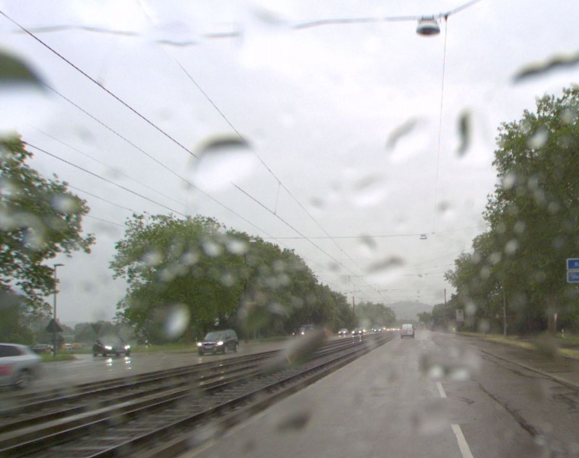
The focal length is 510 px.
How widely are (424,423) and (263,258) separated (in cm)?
7502

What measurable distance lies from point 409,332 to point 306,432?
57.4 meters

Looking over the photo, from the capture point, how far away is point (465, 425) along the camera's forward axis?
23.2 feet

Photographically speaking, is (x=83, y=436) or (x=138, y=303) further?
(x=138, y=303)

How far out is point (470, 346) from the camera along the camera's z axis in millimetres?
33689

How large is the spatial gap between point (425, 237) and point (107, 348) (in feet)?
83.9

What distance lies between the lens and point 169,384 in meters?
17.7

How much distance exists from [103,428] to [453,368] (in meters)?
11.7

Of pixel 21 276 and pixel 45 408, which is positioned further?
pixel 21 276

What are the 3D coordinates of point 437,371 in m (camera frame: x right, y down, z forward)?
(4.78, 4.50, 15.59)

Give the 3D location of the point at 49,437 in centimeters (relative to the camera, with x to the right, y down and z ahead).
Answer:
(-375, 341, 924)

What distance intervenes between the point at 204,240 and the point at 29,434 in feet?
147

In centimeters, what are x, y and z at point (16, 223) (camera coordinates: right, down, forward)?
(-1385, 16, 3290)

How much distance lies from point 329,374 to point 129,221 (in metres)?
46.4

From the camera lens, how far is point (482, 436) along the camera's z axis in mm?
6217

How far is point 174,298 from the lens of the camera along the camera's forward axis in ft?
180

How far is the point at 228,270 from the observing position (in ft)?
187

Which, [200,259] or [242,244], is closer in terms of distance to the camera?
[200,259]

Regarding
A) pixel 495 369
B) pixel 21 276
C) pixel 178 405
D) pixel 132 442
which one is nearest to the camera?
pixel 132 442

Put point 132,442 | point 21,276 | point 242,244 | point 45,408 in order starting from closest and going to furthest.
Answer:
point 132,442 < point 45,408 < point 21,276 < point 242,244

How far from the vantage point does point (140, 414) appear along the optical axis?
35.6 ft

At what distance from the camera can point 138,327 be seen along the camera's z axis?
188ft

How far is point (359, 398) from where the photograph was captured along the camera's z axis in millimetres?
10539
